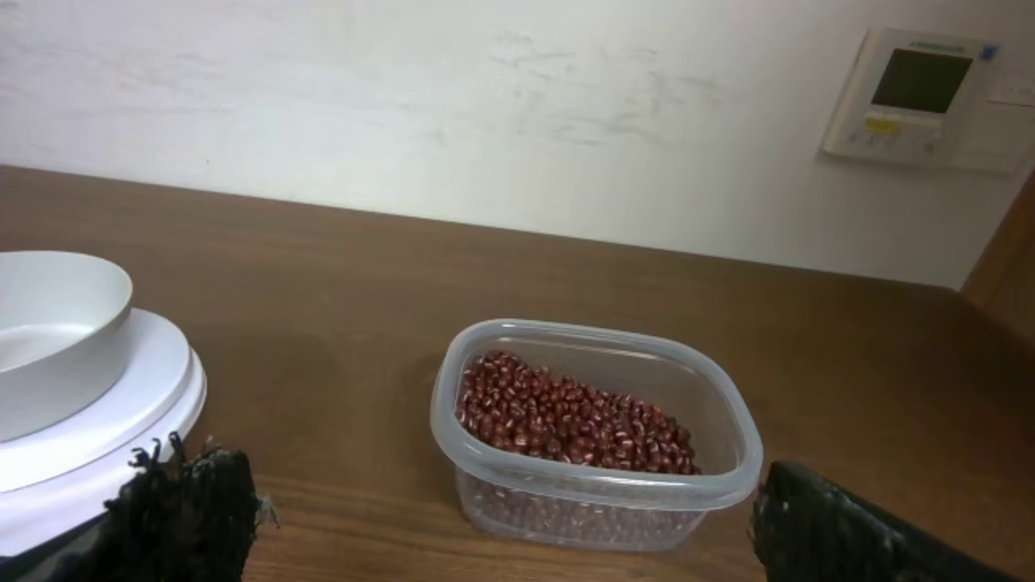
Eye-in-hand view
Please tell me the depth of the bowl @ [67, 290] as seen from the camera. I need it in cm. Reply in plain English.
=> The camera is separated from the bowl @ [67, 290] by 30.0 cm.
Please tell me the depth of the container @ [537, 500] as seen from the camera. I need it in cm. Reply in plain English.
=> The camera is separated from the container @ [537, 500] by 24.0 cm.
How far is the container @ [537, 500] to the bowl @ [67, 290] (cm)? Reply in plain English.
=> The distance separating the container @ [537, 500] and the bowl @ [67, 290] is roughly 29.1 cm.
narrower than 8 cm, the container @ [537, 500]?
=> No.
